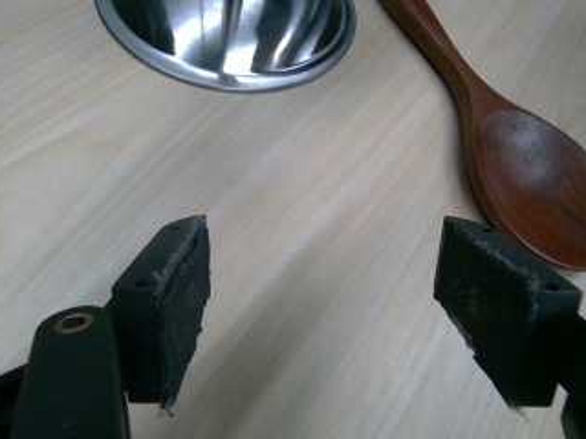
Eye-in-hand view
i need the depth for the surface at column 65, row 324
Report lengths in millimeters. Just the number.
66
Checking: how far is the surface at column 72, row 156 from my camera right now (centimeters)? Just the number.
16.8
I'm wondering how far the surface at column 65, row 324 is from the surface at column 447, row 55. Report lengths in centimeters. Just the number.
23.1
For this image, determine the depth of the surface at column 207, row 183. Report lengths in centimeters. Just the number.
17.6
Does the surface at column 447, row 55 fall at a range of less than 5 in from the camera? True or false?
False
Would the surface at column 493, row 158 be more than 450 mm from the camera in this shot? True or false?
False
